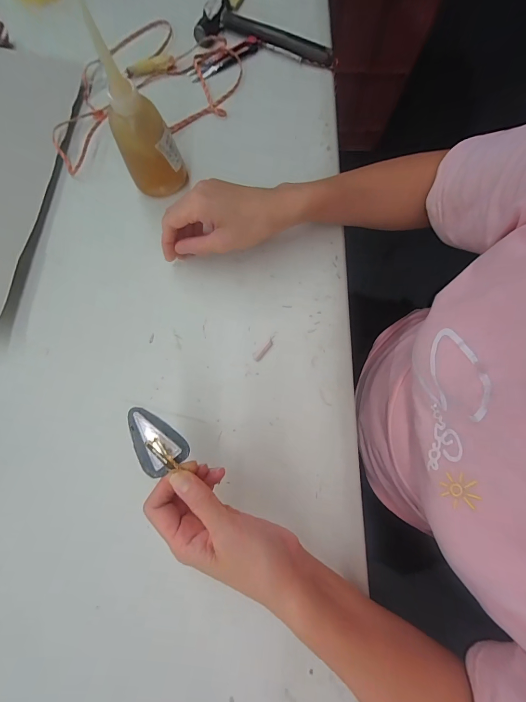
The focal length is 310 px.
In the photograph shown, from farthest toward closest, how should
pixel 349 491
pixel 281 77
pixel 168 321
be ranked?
pixel 281 77 → pixel 168 321 → pixel 349 491

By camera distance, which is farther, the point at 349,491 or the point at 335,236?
the point at 335,236

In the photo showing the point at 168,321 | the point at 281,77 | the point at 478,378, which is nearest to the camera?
the point at 478,378

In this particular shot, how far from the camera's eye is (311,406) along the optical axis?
34.2 cm

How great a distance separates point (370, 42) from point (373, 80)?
0.482 ft

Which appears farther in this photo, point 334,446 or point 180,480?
point 334,446

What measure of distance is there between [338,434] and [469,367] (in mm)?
148

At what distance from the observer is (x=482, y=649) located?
0.249 meters

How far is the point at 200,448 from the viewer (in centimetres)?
33.5

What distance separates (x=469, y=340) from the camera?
0.792 feet

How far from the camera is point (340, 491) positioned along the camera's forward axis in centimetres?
32.5

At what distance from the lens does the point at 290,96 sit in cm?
41.7

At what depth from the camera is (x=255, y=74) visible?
0.426 m

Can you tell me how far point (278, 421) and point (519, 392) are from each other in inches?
8.36

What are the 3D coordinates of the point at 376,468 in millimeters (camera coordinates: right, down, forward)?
(159, 165, 432)

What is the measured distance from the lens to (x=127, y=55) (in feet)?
1.565

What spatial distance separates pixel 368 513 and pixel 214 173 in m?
0.536

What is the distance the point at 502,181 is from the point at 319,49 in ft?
1.124

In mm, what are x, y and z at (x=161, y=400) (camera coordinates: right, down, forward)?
(-116, 56, 350)

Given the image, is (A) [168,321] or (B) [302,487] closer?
(B) [302,487]

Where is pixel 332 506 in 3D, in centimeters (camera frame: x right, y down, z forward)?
(7.3, 16.2, 32.1)

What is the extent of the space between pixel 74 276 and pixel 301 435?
0.326 metres

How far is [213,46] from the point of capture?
429 mm
